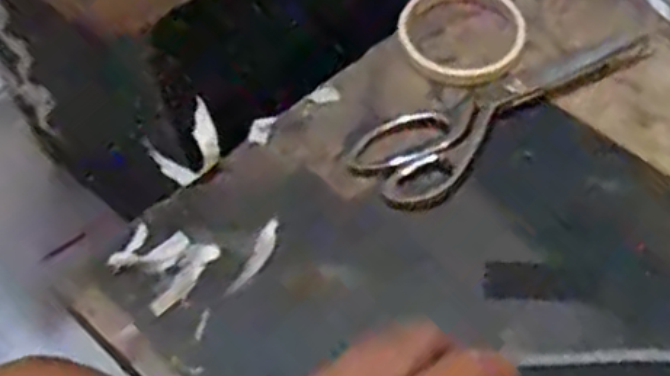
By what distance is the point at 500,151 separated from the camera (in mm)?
573

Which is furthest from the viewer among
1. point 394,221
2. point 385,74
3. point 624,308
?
point 385,74

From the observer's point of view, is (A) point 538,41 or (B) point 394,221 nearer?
(B) point 394,221

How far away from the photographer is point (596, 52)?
623mm

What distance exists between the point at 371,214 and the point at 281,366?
111mm

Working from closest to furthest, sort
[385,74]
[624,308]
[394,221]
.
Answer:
[624,308], [394,221], [385,74]

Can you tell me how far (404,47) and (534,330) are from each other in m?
0.225

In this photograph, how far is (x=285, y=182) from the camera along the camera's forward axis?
1.918ft

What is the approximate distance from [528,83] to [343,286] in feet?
0.640

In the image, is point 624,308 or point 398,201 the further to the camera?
point 398,201

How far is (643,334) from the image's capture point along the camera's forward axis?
0.494 metres

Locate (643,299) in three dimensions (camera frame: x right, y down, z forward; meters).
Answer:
(0.176, 0.065, 0.508)

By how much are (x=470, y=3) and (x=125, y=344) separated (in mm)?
331

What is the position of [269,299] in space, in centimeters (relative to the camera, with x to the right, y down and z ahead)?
(-3.5, 6.2, 53.2)

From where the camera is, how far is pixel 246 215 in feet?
1.876

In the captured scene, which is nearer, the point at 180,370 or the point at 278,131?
the point at 180,370

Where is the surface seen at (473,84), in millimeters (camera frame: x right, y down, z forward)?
(94, -70, 612)

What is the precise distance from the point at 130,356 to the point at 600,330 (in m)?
0.255

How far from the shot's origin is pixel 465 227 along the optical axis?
21.60 inches

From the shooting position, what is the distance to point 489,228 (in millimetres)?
544

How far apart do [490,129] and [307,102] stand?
0.125 meters

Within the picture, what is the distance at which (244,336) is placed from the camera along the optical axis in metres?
0.520

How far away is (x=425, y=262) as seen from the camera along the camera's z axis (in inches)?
21.16
